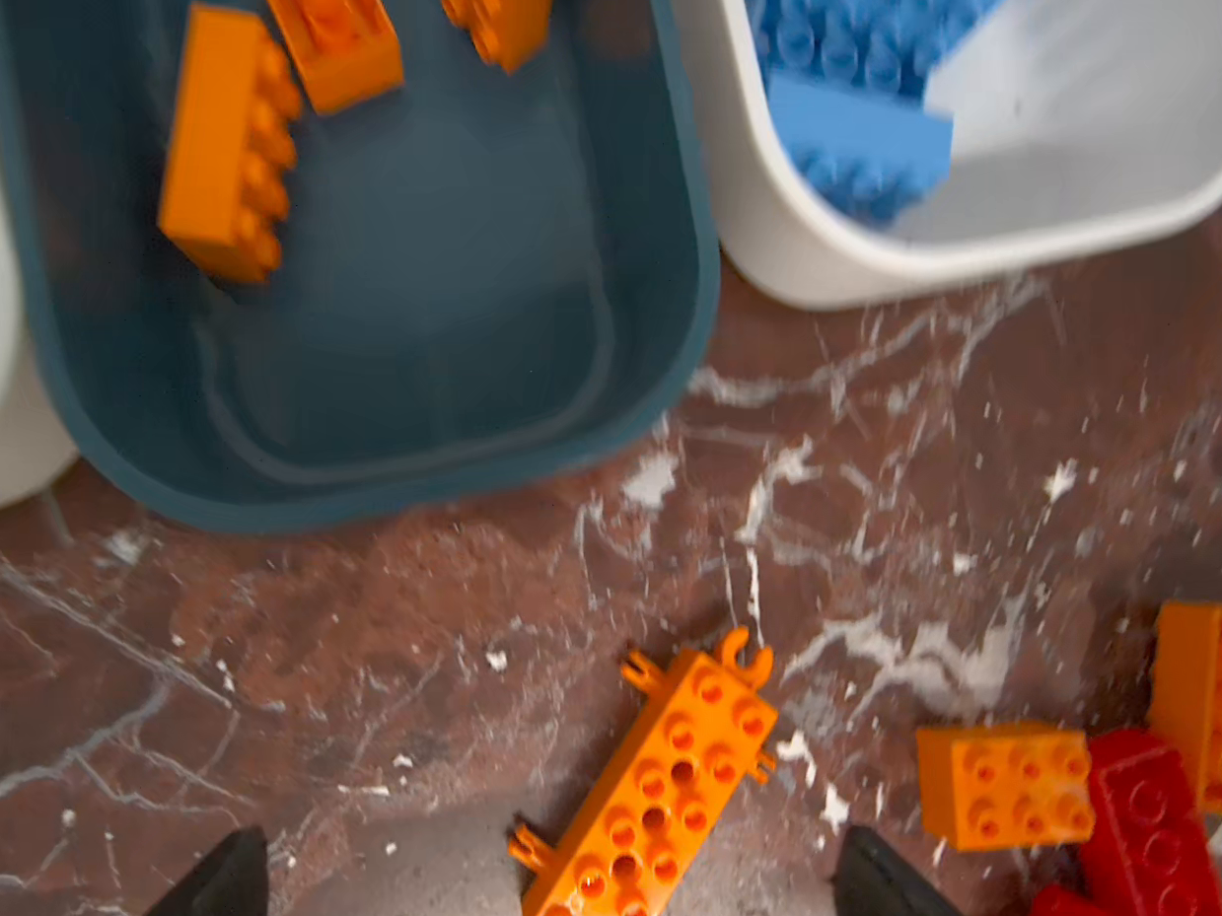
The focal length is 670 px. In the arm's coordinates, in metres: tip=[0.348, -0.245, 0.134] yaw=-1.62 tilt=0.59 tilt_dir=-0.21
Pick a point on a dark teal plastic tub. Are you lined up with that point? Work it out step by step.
Dark teal plastic tub: pixel (428, 392)
Spot straight below the gripper: (503, 701)
Error right in the picture ≈ -0.026 m
Error up in the picture ≈ 0.095 m
Picture right, in the arm's axes = (cos(yaw), sin(yaw)) = (cos(-1.62), sin(-1.62)) = (-0.049, -0.999)
Picture up, in the arm's axes = (-sin(yaw), cos(yaw)) = (0.999, -0.049)
Move = error right · picture right + error up · picture up = -0.026 · (-0.049, -0.999) + 0.095 · (0.999, -0.049) = (0.096, 0.021) m
New position = tip + move = (0.348, -0.245) + (0.096, 0.021) = (0.444, -0.224) m
Length of the move = √(0.096² + 0.021²) = 0.098 m
Lined up (within 0.02 m)? 0.098 ≥ 0.02, so no
